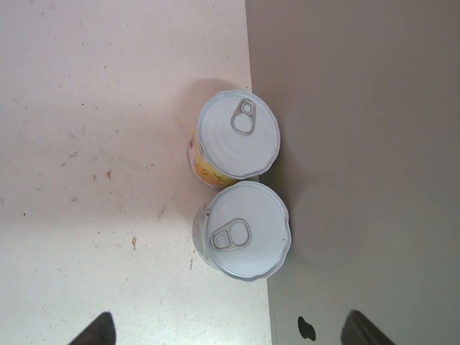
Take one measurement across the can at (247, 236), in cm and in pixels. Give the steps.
Real size ~ 7.4 cm
Edges: (214, 197), (276, 270)
Size in pixels = sqrt((276 - 214)**2 + (270 - 197)**2) = 96 px
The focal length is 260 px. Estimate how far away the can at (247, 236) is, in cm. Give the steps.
Distance = focal length * real size / size in pixels = 260 * 7.4 / 96 = 20.0 cm
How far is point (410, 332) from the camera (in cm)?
12.5
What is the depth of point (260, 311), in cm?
25.8
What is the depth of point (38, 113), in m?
0.235
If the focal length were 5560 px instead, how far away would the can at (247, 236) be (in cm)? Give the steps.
Distance = focal length * real size / size in pixels = 5560 * 7.4 / 96 = 428.6 cm
